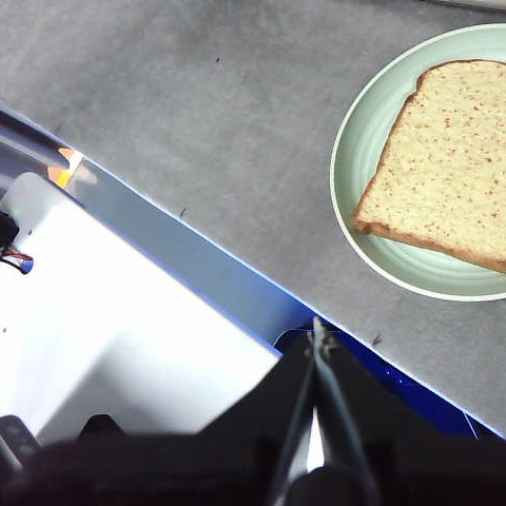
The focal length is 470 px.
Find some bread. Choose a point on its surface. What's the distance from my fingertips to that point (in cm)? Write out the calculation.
Where the fingertips would meet: pixel (316, 343), depth: about 13.4 cm
Bread: pixel (466, 158), depth: about 32.0 cm
Forward = object depth - fingertip depth = 32.0 - 13.4 = 18.6 cm
Right of the fingertips: about 10.0 cm
Down from the fingertips: about -8.8 cm
Total distance = sqrt(forward^2 + right^2 + down^2) = sqrt(18.6^2 + 10.0^2 + (-8.8)^2) = 22.9 cm
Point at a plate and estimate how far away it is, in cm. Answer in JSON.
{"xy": [349, 190], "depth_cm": 35.9}
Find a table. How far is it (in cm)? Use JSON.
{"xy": [183, 117], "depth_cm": 46.6}
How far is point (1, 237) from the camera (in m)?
0.492
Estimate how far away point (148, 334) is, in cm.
41.3
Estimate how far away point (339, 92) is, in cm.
40.0
